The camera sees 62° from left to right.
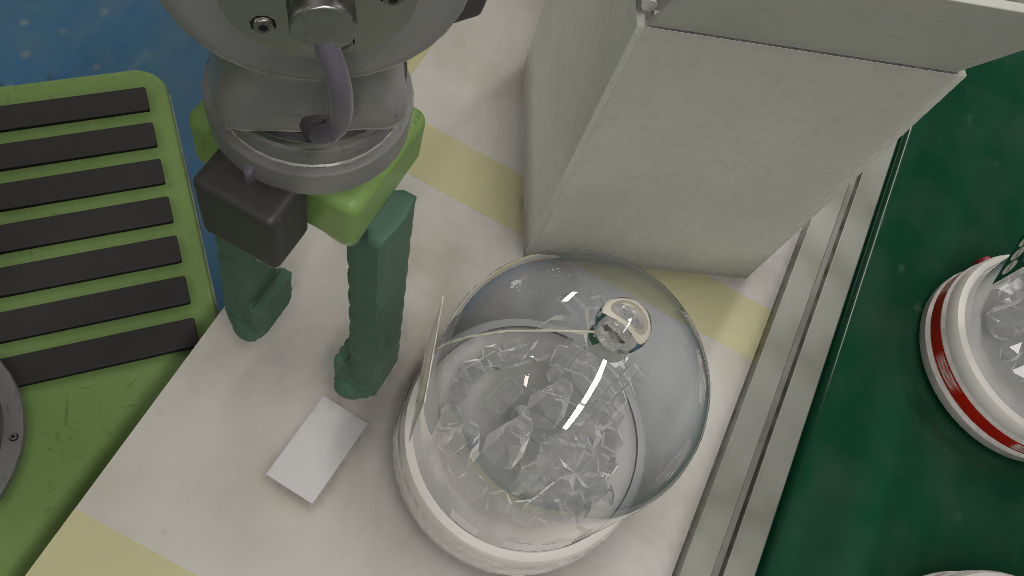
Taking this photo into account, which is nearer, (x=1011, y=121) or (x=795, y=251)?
(x=795, y=251)

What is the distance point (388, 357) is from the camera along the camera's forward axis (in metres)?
0.472

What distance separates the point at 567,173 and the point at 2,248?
0.545 m

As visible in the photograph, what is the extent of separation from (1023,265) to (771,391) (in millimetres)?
174

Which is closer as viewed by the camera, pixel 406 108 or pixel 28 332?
pixel 406 108

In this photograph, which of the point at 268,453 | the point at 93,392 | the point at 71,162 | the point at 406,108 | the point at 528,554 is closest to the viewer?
the point at 406,108

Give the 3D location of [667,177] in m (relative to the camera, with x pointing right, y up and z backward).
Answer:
(0.090, 0.064, -0.492)

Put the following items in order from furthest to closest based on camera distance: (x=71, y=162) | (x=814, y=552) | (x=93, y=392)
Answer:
(x=71, y=162)
(x=93, y=392)
(x=814, y=552)

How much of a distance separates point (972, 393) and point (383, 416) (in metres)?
0.396

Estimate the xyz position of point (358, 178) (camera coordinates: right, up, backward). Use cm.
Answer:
(-5.1, 3.7, -28.6)

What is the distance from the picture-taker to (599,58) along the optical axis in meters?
0.435

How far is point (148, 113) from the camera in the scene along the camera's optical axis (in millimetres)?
834

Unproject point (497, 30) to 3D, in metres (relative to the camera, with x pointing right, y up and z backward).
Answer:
(-0.011, 0.200, -0.663)

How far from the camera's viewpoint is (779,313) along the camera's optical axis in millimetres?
597

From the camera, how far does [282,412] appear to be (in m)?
0.511

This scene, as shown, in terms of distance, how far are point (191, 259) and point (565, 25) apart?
440 millimetres

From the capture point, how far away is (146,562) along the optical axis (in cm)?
46.3

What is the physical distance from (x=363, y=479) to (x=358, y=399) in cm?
4.9

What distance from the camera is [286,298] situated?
50.7 cm

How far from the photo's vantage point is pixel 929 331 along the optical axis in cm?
61.6

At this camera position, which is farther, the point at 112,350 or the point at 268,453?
the point at 112,350

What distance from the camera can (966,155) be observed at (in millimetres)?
712

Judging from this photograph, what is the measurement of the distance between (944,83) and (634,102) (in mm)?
148
